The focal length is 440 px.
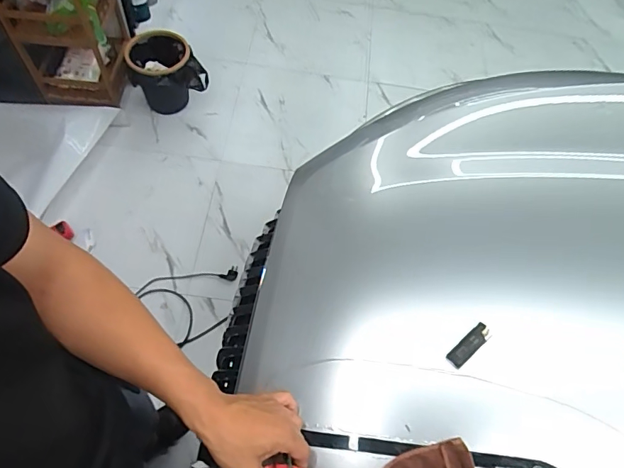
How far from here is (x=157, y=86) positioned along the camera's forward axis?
181.0 cm

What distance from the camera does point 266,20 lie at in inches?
92.26

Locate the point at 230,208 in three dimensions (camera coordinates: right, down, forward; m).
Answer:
(-0.332, -0.101, 1.780)

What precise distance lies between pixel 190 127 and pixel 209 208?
43.9cm

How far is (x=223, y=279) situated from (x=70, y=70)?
1072 millimetres

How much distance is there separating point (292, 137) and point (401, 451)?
1.663 meters

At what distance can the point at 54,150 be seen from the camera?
1694 millimetres

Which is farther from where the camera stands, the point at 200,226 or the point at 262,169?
the point at 262,169

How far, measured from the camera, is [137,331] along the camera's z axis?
0.466 meters

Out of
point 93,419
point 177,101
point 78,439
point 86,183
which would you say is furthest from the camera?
point 177,101

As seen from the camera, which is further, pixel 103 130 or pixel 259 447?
pixel 103 130

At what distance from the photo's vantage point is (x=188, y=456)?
1.399m

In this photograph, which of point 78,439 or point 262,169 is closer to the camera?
point 78,439

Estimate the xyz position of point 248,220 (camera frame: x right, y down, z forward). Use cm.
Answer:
(-25.5, -5.2, 176.6)

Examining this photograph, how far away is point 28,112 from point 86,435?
1.696m

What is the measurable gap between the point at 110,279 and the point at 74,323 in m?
0.056

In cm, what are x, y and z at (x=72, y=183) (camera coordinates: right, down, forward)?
(-92.2, -19.5, 168.0)

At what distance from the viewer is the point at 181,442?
1.405 meters

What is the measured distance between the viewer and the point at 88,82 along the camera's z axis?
1799 millimetres

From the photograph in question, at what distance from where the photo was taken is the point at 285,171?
1936 mm

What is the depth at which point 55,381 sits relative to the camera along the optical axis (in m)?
0.407

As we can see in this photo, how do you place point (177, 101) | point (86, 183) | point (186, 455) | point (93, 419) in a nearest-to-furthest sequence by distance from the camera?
1. point (93, 419)
2. point (186, 455)
3. point (86, 183)
4. point (177, 101)

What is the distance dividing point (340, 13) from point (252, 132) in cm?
98.8
